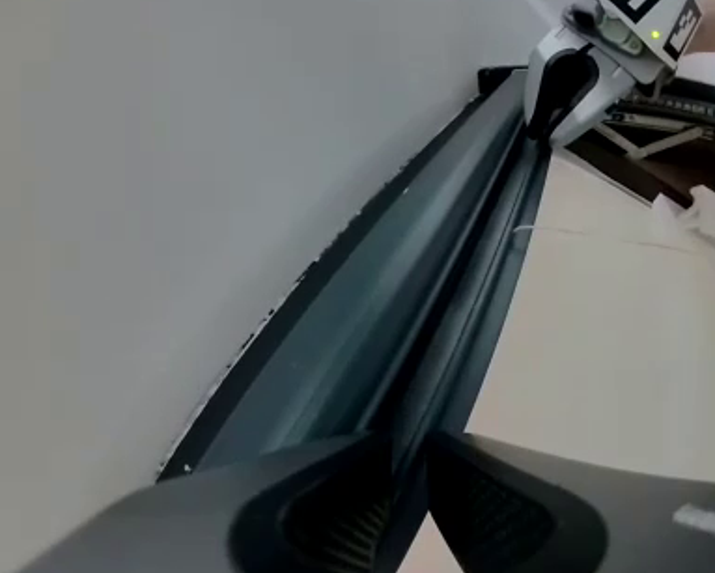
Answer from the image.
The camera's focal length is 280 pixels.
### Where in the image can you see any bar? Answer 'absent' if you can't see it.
(439,260)

